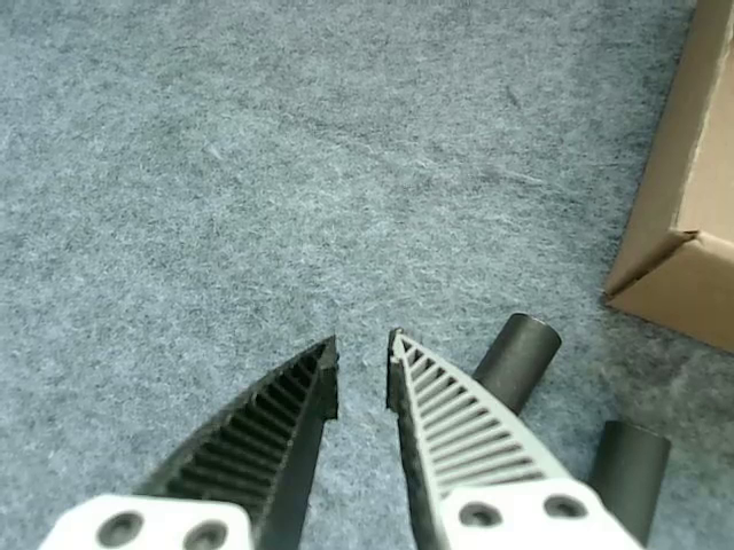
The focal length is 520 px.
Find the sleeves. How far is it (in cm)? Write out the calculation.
Location: (518, 359)
Edge pixels: (492, 344), (541, 375)
Apparent size = sqrt((541 - 492)^2 + (375 - 344)^2) = 58 px
Physical size ≈ 1.7 cm
Depth = focal length * physical size / apparent size = 520 * 1.7 / 58 = 15.2 cm
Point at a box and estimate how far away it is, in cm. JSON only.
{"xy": [688, 229], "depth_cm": 12.6}
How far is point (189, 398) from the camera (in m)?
0.17
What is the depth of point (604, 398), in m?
0.16
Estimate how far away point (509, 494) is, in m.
0.08
